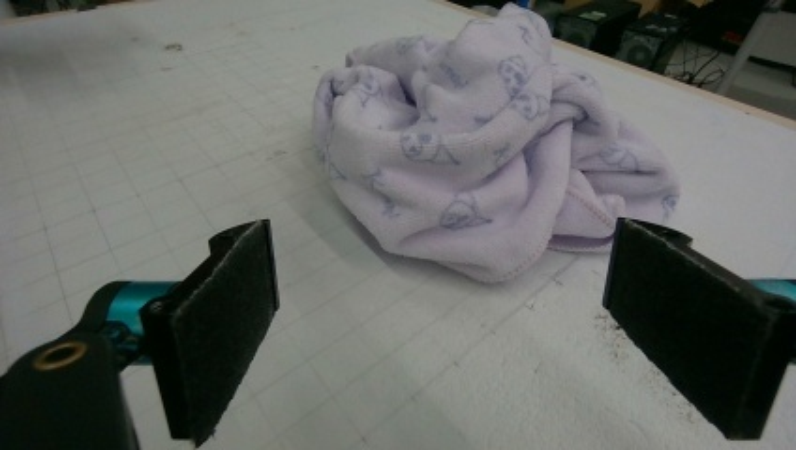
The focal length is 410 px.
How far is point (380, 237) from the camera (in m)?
0.191
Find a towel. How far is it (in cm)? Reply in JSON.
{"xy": [470, 141], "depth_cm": 17.6}
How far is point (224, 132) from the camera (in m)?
0.295
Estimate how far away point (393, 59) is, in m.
0.247
